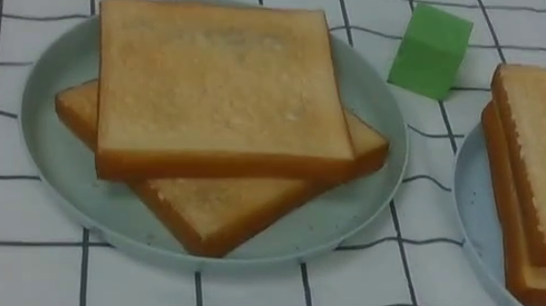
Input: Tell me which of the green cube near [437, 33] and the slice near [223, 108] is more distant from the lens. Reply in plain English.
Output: Between the green cube near [437, 33] and the slice near [223, 108], the greater distance from the camera belongs to the green cube.
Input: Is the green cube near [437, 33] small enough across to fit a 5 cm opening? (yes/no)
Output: Yes.
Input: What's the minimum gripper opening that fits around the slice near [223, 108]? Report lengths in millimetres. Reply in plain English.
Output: A grasp on the slice near [223, 108] requires a jaw opening of about 112 mm.
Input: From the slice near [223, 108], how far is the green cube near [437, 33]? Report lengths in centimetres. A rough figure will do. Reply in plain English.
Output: The green cube near [437, 33] lies at a distance from the slice near [223, 108] of about 14 cm.
